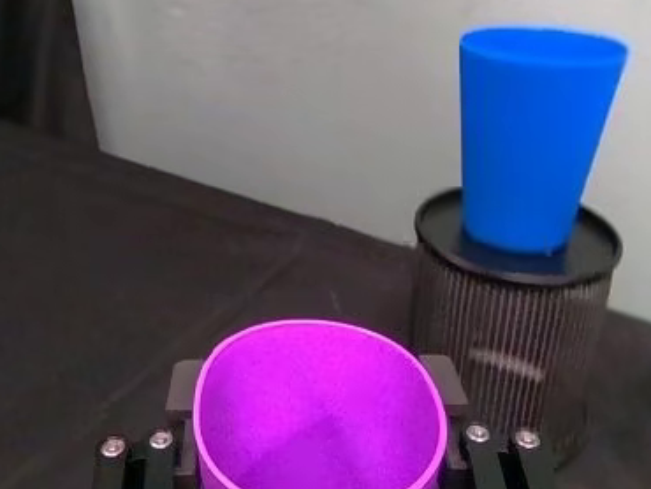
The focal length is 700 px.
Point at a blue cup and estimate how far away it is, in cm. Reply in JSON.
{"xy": [537, 87], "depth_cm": 24.3}
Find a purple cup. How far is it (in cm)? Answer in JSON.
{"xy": [319, 421], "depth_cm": 16.7}
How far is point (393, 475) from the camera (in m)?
0.160
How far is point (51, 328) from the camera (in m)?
0.388
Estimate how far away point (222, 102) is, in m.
0.925
